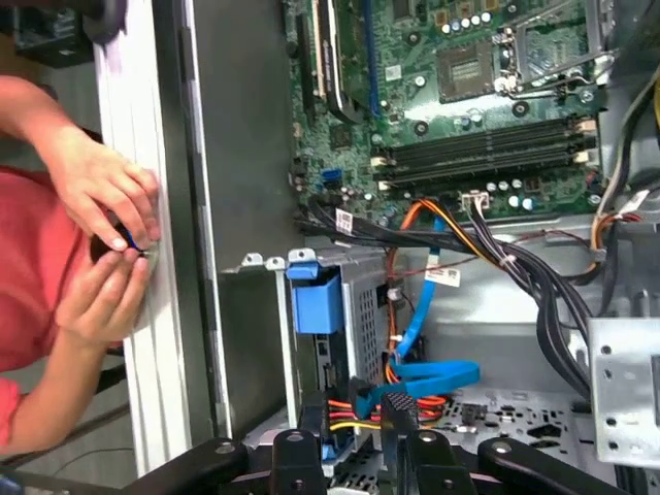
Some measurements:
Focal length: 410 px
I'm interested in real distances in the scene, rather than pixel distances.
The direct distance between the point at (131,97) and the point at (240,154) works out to 0.31 metres.
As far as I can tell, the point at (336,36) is 0.29 metres from the camera.
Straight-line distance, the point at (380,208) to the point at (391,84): 0.11 metres.
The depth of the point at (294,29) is 0.38 metres.
